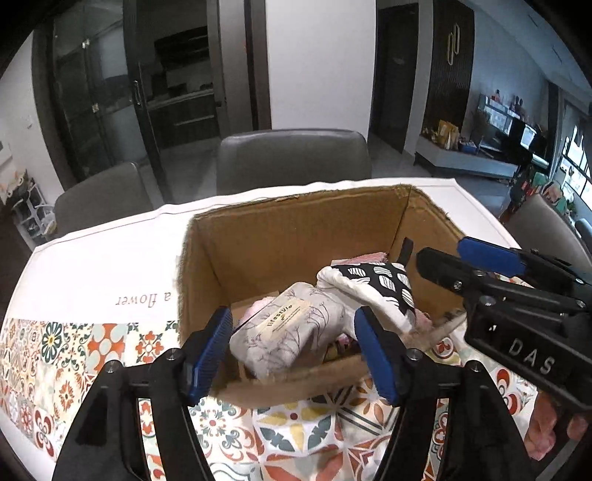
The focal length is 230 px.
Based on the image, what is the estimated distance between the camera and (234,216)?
0.639 ft

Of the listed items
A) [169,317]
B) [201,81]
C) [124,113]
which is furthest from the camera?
[201,81]

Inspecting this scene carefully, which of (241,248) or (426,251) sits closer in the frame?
(426,251)

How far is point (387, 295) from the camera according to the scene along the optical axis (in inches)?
6.12

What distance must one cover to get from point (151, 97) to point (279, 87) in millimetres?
2806

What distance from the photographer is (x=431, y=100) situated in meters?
1.68

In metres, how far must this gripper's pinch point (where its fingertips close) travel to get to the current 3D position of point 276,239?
0.11

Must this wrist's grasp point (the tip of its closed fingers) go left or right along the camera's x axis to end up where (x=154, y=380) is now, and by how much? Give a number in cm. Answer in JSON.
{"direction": "left", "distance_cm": 4.8}

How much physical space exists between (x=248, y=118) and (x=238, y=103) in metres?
0.12

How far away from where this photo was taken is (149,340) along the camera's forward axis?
0.827ft

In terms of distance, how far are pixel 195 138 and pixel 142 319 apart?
122.95 inches

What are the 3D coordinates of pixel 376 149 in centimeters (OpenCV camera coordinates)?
(106.2, -130.5, 255.3)

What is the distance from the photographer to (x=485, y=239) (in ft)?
1.23

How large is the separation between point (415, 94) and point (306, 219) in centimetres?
273.1

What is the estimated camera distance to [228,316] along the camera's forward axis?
0.369 feet

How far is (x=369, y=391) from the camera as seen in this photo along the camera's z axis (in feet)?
0.69

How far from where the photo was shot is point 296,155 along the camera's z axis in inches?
19.63

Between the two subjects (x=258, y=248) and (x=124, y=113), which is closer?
(x=258, y=248)

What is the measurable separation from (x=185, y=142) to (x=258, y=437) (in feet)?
11.01

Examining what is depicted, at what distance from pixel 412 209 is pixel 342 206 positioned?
8.5cm

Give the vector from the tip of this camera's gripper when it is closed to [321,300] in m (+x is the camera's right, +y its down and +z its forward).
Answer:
(0.023, 0.004, 0.047)

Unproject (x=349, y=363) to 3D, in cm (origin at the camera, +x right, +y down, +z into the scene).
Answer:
(2.9, 5.7, 10.4)

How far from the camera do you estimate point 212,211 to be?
0.19 meters

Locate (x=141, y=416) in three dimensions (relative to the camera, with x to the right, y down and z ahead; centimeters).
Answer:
(-18.6, 20.3, 17.6)

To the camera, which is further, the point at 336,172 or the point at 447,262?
the point at 336,172

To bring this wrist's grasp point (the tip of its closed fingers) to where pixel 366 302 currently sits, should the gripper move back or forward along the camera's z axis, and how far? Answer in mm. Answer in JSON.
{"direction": "forward", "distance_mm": 28}

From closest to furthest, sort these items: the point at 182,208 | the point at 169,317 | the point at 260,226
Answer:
the point at 260,226
the point at 169,317
the point at 182,208
